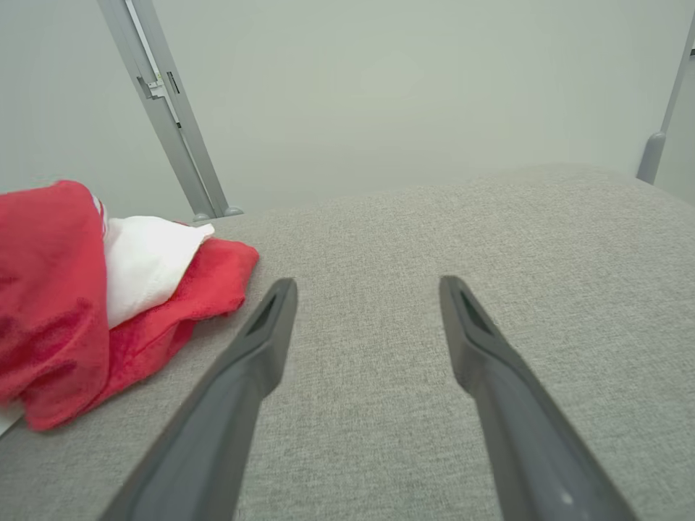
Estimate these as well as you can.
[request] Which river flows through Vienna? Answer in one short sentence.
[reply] The Danube flows through Vienna.
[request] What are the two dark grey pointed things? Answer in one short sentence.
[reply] They are the fingers of a gripper.
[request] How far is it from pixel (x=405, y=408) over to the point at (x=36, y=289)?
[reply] approx. 19.7 centimeters
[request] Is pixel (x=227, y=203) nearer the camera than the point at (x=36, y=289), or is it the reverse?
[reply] the point at (x=36, y=289)
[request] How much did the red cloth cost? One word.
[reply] Unknown
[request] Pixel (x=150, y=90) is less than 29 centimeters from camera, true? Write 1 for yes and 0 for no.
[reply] 0
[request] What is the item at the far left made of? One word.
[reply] Fabric
